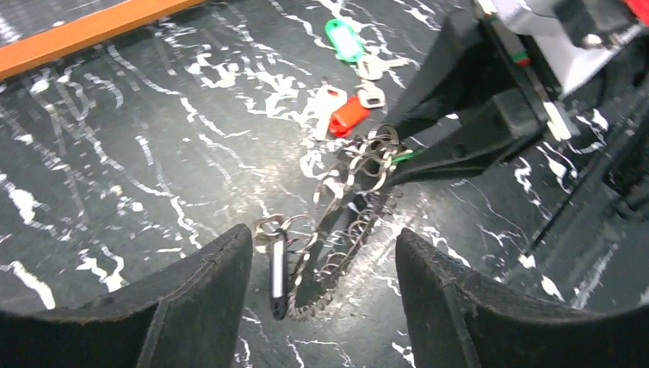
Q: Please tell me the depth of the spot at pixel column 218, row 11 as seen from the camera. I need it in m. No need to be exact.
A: Approx. 0.35 m.
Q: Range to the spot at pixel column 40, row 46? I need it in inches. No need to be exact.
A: Approx. 12 in.
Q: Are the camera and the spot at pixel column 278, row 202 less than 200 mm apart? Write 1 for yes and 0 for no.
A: 0
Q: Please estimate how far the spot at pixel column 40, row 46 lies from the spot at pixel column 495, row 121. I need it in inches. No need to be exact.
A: Approx. 13 in.
